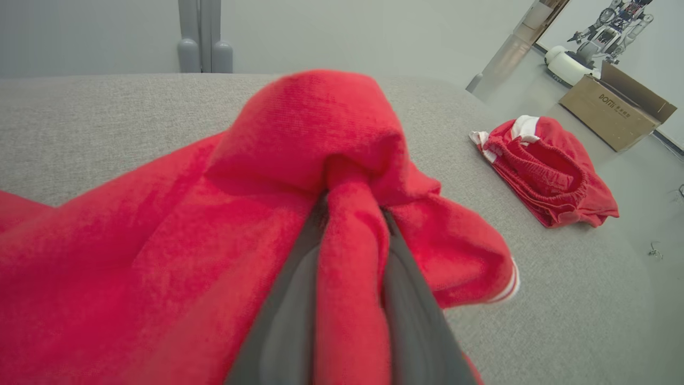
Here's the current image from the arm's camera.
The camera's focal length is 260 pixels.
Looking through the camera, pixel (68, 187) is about 144 millimetres away.
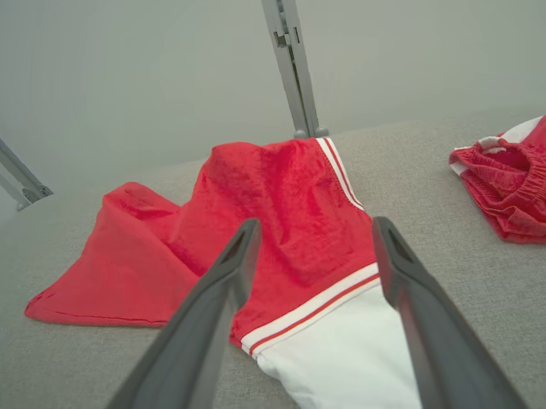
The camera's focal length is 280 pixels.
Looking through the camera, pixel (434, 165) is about 331 millimetres away.
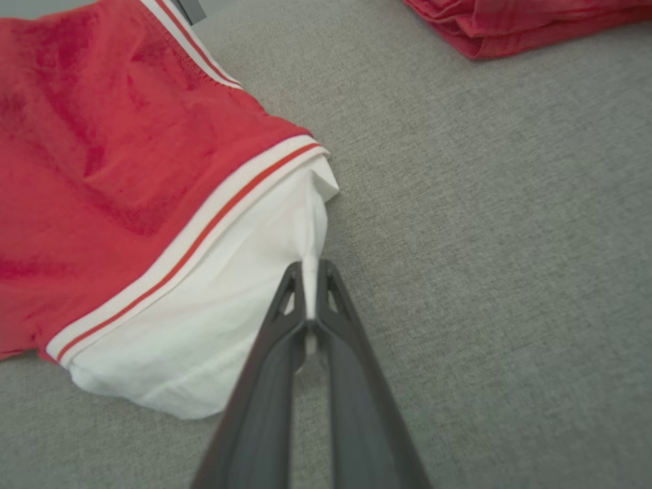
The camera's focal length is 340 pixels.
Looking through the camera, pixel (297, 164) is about 154 millimetres away.
